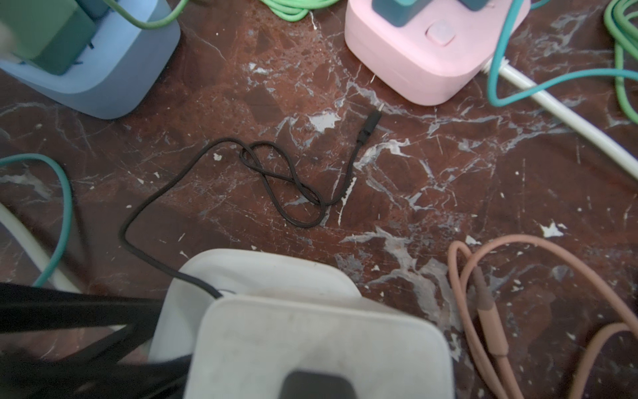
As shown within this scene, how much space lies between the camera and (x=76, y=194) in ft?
0.50

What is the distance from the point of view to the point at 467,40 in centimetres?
13.6

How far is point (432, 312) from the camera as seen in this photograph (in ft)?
0.42

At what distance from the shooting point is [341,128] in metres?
0.16

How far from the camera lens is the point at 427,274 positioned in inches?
5.29

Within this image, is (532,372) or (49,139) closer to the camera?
(532,372)

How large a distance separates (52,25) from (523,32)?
313 mm

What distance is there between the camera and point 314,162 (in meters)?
0.15

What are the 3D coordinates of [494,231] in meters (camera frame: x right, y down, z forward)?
(0.114, 0.018, 0.139)

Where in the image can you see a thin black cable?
(282, 180)

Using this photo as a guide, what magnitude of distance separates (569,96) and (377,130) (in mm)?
139

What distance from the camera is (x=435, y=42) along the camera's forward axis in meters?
0.14

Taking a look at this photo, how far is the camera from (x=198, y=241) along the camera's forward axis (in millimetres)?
142

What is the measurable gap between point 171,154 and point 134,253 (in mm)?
65

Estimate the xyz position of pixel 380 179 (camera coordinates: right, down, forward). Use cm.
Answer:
(4.6, -1.3, 14.9)

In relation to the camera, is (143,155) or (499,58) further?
(143,155)

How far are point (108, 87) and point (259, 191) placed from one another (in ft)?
0.37
